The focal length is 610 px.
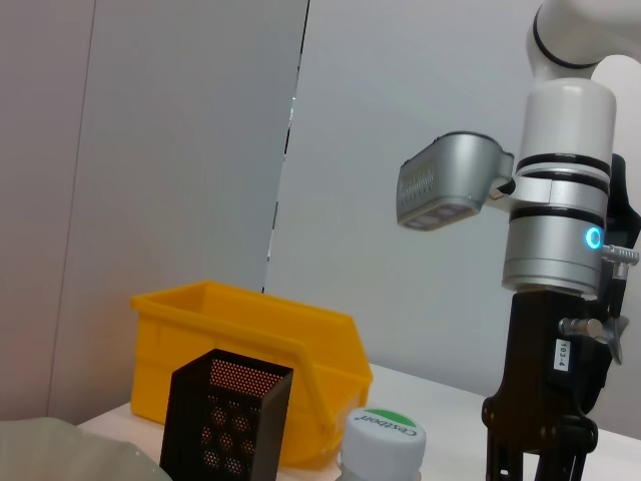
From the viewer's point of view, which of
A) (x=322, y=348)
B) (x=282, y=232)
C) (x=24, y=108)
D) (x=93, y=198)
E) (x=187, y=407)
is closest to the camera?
(x=187, y=407)

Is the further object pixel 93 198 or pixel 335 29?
pixel 335 29

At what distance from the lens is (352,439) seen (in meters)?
0.23

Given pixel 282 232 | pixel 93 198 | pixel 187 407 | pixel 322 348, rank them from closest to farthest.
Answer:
pixel 187 407 → pixel 93 198 → pixel 322 348 → pixel 282 232

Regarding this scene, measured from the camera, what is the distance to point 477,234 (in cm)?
86.1

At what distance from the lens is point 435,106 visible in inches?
33.71

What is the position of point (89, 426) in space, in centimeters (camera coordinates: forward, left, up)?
(57.0, 20.7, -17.0)

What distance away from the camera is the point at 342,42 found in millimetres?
880

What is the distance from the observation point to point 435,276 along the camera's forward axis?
882mm

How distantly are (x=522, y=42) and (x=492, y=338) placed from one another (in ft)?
1.33

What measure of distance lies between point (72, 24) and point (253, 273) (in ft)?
1.55

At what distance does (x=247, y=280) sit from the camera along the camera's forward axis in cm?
90.6

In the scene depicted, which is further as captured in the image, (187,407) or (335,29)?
(335,29)

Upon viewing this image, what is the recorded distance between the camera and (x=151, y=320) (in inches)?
22.75

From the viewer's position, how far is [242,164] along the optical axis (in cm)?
81.9

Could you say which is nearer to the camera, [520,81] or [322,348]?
[322,348]

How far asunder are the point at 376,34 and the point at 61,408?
0.62 metres

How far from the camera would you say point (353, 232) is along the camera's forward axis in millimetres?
907

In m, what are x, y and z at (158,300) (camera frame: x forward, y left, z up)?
(0.610, 0.154, -0.057)

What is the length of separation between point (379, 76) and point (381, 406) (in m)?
0.46

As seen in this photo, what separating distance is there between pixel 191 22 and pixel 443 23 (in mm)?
362

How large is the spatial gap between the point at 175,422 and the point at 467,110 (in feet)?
1.97

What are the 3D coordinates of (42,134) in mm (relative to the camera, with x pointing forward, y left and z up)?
(520, 229, 92)
